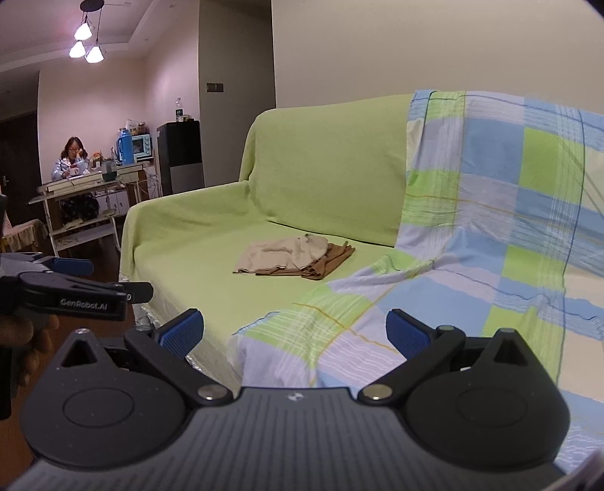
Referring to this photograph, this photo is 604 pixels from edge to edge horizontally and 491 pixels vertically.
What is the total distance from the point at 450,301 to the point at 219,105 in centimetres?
243.6

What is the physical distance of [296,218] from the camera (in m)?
1.010

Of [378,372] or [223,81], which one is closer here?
[378,372]

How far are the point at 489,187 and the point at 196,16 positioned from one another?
2.872 meters

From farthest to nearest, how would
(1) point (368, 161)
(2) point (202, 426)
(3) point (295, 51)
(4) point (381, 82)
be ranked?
(3) point (295, 51)
(4) point (381, 82)
(1) point (368, 161)
(2) point (202, 426)

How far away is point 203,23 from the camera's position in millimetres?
1917

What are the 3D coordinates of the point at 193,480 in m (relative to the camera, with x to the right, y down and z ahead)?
(-0.017, 0.037, 0.032)

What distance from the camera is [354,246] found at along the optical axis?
831 mm

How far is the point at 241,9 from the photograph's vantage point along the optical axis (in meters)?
2.085

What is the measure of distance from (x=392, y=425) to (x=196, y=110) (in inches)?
100.72

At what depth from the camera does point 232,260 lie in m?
0.842

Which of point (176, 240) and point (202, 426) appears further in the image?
point (176, 240)

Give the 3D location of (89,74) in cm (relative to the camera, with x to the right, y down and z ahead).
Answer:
(-285.7, -238.1, 249.7)

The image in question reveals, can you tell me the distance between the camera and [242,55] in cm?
222.8

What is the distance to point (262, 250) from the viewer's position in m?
0.820

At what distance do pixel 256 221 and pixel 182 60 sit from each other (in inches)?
86.57

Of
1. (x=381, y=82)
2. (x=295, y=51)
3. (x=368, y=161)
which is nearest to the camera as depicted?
(x=368, y=161)

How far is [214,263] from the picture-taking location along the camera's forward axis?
82.7cm

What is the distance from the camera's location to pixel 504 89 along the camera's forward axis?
2.087 ft

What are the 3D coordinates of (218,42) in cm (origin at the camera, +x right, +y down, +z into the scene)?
(-75.1, -193.4, 205.9)

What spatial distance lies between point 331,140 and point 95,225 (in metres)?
2.397

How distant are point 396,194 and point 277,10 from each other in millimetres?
1482
